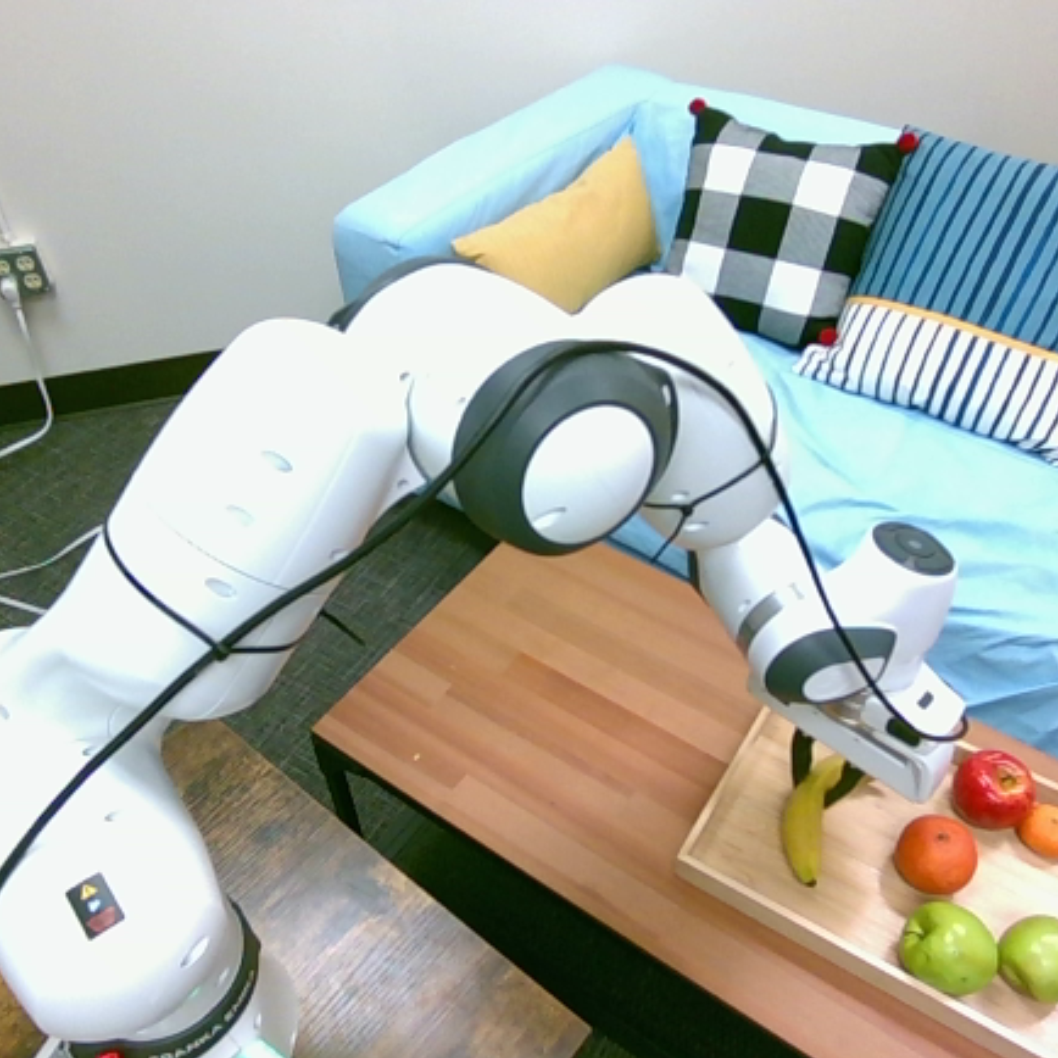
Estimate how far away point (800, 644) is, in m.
0.768
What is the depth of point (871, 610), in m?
0.776
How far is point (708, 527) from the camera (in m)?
0.610
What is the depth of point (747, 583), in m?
0.819
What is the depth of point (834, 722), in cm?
93.4
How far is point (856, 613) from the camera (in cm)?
77.4
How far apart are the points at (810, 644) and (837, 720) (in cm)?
19.9
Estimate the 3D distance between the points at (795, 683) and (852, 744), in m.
0.194
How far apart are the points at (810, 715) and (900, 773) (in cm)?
9.7
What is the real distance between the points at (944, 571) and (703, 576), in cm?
19.2
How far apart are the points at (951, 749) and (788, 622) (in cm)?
23.2
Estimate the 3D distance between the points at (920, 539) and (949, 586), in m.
0.044
